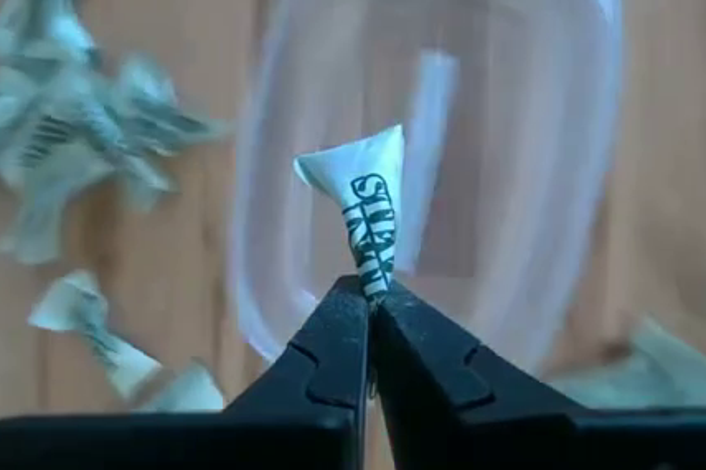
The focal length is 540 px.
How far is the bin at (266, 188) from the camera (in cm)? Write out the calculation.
Real size ≈ 13.5 cm
Edge pixels: (239, 125), (612, 144)
Size in pixels = sqrt((612 - 239)^2 + (144 - 125)^2) = 373 px
Depth = focal length * real size / size in pixels = 540 * 13.5 / 373 = 19.5 cm
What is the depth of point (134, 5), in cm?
21.8
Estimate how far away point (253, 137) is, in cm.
20.9
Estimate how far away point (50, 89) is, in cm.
21.0
